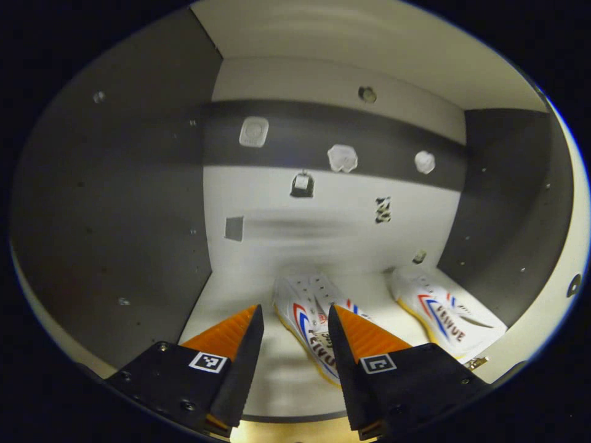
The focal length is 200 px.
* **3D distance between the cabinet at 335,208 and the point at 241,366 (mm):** 266
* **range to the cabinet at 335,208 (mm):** 297
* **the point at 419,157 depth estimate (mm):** 278
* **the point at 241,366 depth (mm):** 67
